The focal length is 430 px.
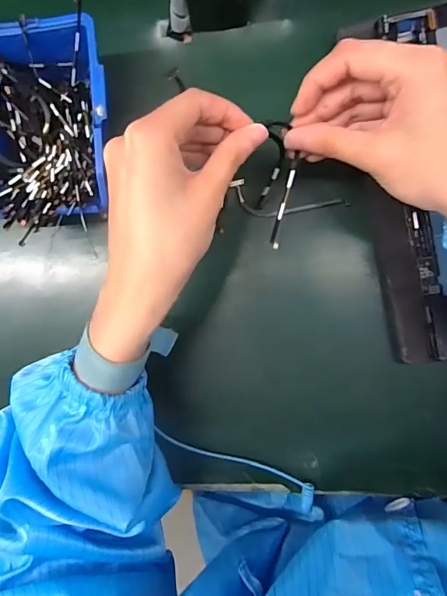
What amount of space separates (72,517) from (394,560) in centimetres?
17.8

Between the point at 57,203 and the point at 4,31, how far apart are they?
0.386 ft

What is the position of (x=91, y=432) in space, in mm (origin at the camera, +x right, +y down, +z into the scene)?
(-72, 73, 236)

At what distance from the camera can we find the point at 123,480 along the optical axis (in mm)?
246

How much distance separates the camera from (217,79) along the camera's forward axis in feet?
1.138

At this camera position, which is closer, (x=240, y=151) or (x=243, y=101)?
(x=240, y=151)

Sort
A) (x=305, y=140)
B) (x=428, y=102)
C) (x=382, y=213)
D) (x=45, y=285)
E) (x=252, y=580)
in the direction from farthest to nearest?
(x=45, y=285) > (x=382, y=213) > (x=252, y=580) > (x=305, y=140) > (x=428, y=102)

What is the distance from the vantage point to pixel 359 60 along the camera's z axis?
215 millimetres

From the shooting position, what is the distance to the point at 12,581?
26.3 cm

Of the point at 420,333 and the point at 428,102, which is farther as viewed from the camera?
the point at 420,333

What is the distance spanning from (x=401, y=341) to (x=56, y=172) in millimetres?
270

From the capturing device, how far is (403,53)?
20.4 centimetres

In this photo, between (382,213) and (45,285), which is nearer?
(382,213)

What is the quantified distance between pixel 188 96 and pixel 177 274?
9.0 cm

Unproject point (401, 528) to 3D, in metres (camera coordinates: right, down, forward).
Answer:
(0.108, 0.140, 0.269)

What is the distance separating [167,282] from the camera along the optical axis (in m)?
0.218

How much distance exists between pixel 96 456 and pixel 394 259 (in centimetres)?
23.6

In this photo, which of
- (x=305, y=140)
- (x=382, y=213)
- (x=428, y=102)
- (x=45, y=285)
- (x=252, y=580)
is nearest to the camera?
(x=428, y=102)

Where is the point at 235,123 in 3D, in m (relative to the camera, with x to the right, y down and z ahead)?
(0.007, -0.096, 0.238)

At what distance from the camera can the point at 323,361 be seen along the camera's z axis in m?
0.341

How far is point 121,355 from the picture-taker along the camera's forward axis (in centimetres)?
22.5

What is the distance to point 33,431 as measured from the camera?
9.27 inches

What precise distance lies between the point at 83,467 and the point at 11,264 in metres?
0.187
